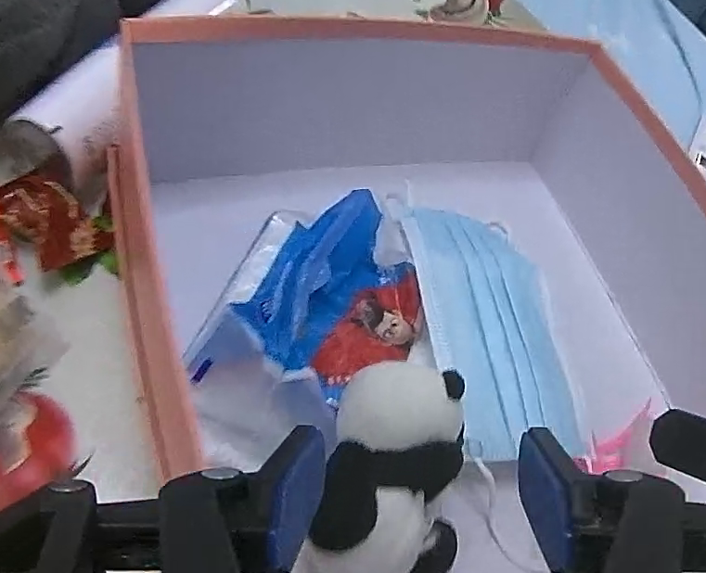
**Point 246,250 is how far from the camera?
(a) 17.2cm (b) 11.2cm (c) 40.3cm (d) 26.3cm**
(c)

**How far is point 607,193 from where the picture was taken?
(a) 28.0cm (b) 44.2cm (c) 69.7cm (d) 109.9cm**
(b)

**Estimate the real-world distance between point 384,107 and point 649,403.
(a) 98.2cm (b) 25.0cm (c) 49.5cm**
(b)

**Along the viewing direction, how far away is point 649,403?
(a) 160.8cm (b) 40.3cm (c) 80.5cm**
(b)

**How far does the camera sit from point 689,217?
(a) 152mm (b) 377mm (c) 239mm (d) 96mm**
(b)

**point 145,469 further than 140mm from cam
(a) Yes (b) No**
(a)

